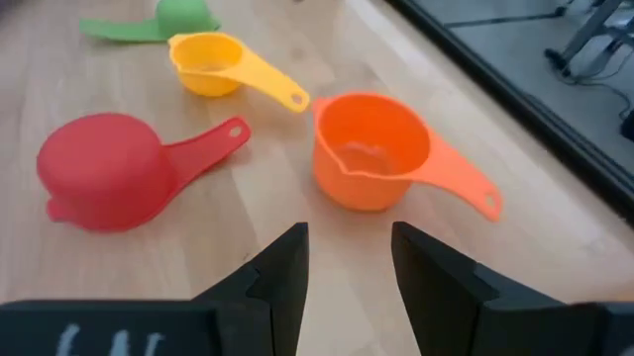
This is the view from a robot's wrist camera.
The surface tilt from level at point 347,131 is 81 deg.
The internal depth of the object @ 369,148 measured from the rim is 5 centimetres.
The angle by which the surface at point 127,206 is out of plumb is 10 deg.
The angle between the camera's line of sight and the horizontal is 52 deg.
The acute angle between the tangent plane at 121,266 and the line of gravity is 90 deg.
